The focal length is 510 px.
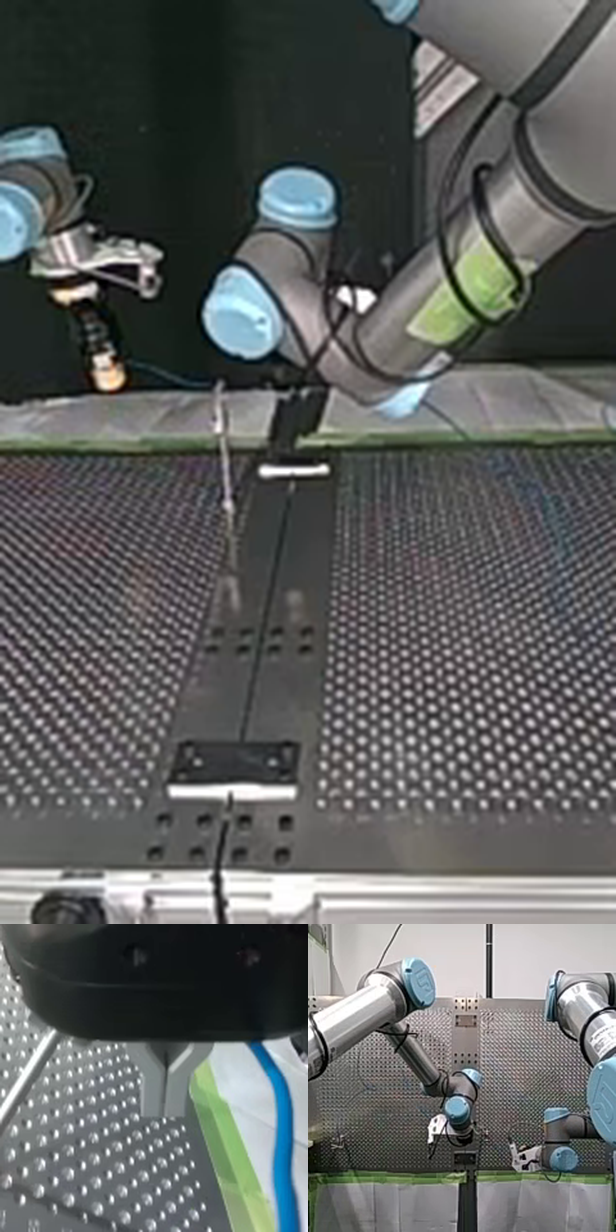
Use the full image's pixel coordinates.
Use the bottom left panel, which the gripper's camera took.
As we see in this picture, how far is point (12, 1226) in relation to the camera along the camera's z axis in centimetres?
26.6

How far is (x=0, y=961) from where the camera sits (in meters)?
0.461

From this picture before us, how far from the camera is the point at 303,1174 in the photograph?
51.1cm

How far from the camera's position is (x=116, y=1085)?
423mm

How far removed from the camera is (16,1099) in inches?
9.68

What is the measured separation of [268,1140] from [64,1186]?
0.873 ft

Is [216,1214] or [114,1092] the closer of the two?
[216,1214]

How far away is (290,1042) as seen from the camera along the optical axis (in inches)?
36.03

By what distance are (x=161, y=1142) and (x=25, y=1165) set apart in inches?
5.13

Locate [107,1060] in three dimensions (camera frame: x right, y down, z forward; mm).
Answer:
(-41, -16, 446)

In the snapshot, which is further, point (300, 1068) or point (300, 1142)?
point (300, 1068)

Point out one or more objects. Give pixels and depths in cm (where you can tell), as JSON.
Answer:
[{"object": "blue cable", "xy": [280, 1147]}, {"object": "thin post", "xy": [12, 1105], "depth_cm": 24.8}]

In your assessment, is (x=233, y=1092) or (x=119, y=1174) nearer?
(x=119, y=1174)

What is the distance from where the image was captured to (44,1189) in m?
0.296

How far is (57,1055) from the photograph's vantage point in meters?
0.405

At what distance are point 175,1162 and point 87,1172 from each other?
8.7cm

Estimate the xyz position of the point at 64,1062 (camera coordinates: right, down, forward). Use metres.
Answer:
(-0.072, -0.013, 0.403)

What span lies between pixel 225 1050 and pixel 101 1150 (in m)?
0.321
